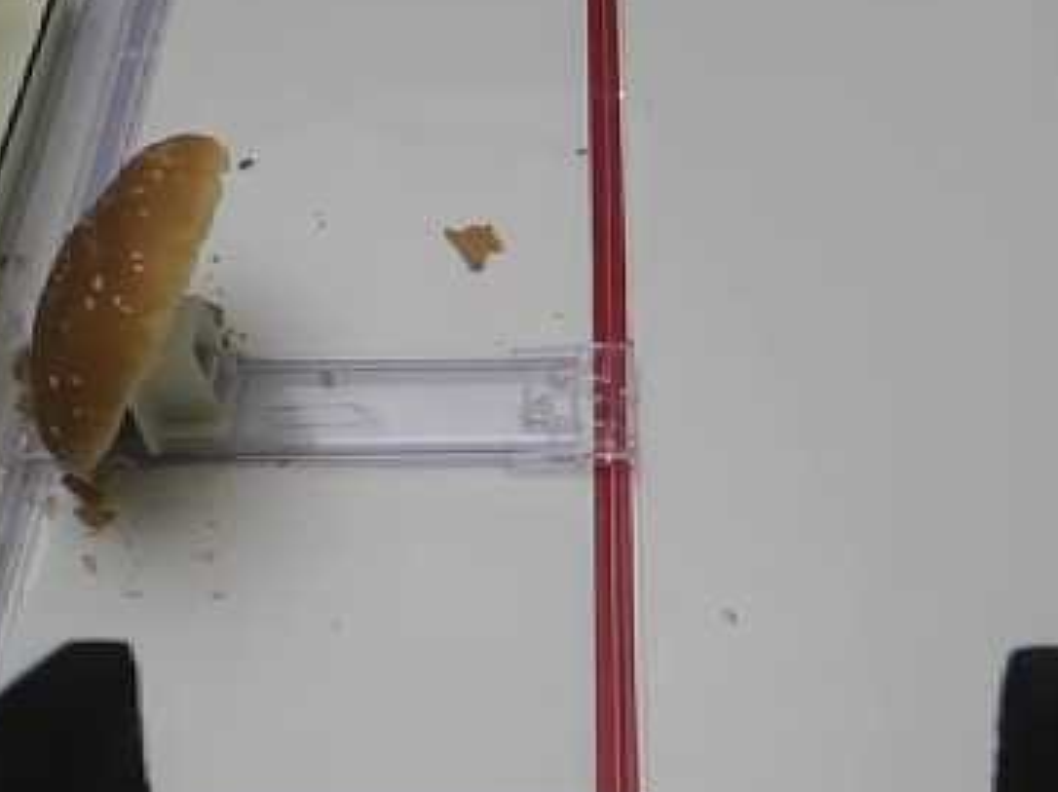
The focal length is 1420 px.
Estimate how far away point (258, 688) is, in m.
0.360
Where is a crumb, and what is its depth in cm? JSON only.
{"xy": [477, 241], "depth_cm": 44.8}
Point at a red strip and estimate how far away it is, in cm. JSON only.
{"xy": [618, 723], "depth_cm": 35.2}
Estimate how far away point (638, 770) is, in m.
0.345
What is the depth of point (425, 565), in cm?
38.0
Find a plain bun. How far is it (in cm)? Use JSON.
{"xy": [132, 249], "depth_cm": 33.8}
